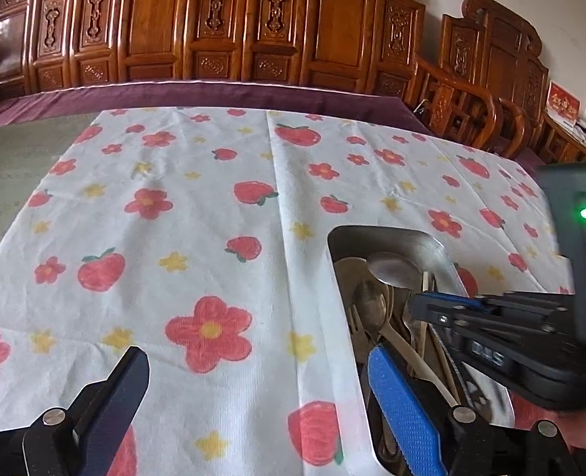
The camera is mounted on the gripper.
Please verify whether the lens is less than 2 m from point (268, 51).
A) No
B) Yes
B)
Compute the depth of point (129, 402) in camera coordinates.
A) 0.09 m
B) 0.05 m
A)
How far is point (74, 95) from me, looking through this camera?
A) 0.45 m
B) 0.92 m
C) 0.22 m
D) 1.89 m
B)
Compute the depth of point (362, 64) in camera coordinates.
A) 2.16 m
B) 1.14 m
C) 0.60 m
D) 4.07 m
B)
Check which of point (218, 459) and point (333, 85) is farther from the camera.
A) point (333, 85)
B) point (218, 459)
A)
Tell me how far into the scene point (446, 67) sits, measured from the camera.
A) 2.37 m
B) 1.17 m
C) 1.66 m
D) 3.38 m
B)
